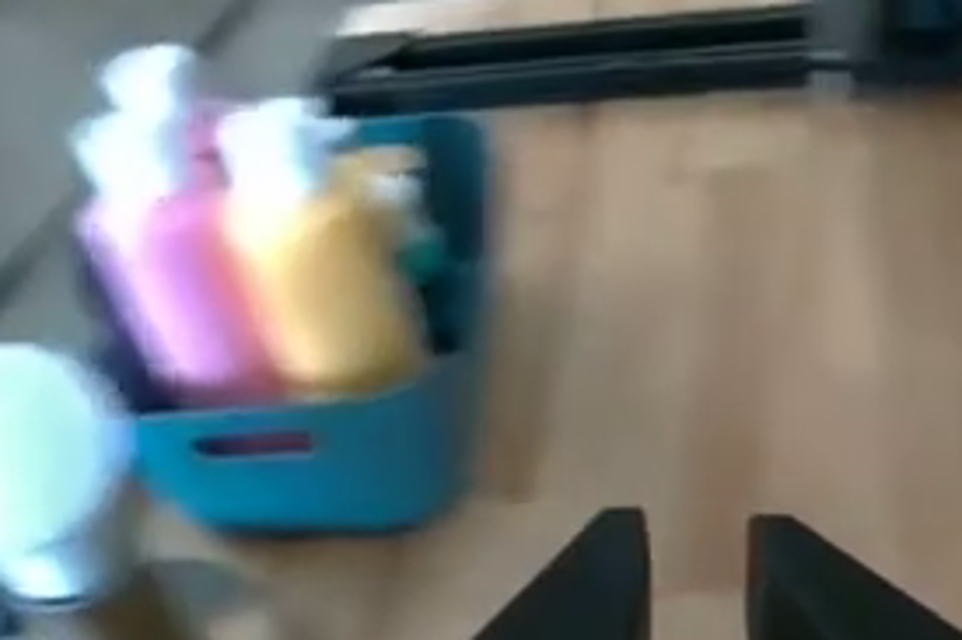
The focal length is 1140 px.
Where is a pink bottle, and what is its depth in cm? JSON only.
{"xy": [155, 250], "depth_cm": 37.6}
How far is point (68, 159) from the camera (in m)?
2.74
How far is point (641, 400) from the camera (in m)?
0.48
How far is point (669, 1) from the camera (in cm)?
77.8
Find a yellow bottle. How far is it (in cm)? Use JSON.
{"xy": [327, 288], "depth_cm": 37.7}
